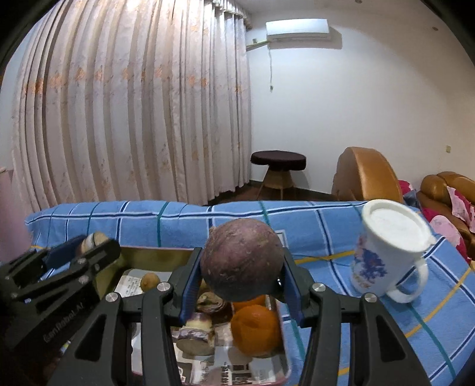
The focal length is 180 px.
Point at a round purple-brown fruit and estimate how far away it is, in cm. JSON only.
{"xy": [243, 252], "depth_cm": 8.2}
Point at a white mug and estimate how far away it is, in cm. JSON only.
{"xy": [393, 239], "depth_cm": 12.7}
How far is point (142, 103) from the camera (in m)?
0.97
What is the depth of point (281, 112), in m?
2.07
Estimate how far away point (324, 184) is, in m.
2.20
